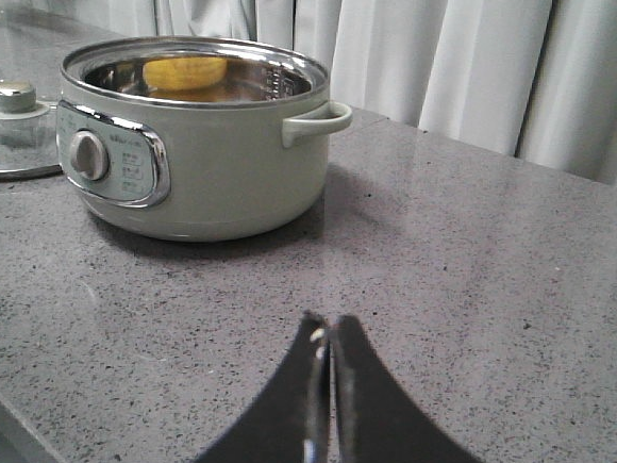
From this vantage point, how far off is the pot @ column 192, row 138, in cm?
Close to 38.8 cm.
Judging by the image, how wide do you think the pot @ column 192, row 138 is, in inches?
Approximately 8.9 in.
